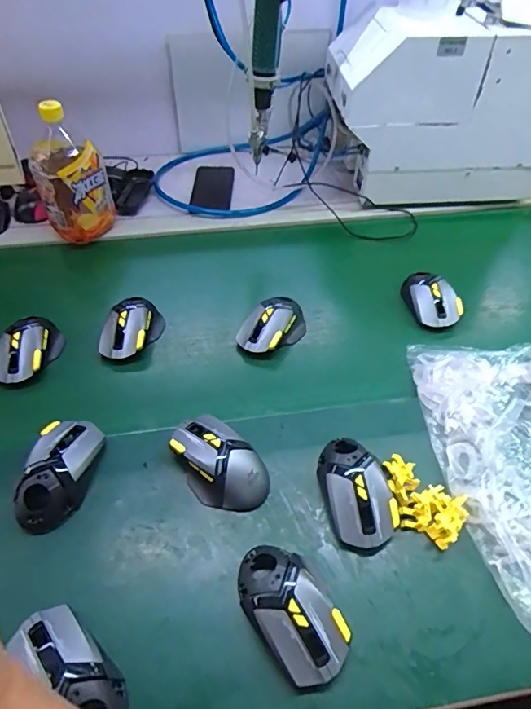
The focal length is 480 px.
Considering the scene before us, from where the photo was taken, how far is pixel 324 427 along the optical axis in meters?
0.559

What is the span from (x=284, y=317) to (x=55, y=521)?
1.174ft

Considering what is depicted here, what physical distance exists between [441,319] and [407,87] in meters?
0.354

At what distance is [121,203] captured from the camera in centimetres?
87.1

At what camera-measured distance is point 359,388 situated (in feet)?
1.968

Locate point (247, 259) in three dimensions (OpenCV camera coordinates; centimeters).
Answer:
(-3.1, -15.8, 79.7)

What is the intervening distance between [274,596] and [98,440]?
9.80 inches

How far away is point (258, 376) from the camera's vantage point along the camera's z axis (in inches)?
24.74

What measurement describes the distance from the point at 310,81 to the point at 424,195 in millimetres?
294

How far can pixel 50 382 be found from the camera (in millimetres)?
612

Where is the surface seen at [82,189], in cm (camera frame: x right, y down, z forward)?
(-28.7, -25.9, 75.0)

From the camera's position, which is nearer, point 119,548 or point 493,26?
point 119,548

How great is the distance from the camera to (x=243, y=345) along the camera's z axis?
0.636 m

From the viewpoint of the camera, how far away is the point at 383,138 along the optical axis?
76.6 cm

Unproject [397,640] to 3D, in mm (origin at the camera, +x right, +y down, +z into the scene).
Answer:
(116, 252, 420)

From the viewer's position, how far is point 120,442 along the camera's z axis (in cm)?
55.2

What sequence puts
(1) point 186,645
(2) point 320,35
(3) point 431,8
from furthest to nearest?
(2) point 320,35, (3) point 431,8, (1) point 186,645

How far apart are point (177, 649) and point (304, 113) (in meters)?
0.894

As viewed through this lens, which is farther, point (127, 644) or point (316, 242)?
point (316, 242)

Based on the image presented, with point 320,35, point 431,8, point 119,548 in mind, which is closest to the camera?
point 119,548

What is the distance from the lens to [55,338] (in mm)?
657

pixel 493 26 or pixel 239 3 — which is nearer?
pixel 239 3

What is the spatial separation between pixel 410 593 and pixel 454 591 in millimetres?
41
